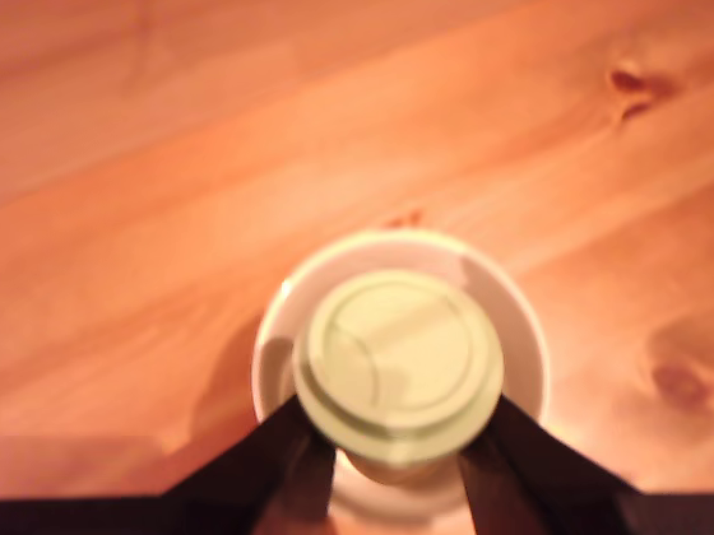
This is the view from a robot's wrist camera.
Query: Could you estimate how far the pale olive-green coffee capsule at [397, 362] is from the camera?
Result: 10.1 centimetres
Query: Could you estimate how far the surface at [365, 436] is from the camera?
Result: 9.7 centimetres
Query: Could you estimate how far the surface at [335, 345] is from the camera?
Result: 10.4 centimetres
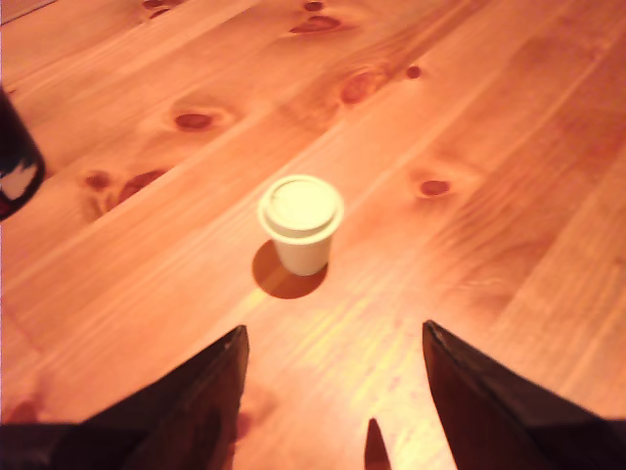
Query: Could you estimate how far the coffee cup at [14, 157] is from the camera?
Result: 22.9 centimetres
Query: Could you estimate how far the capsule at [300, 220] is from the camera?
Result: 18.1 centimetres
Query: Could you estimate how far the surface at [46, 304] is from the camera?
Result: 20.8 centimetres
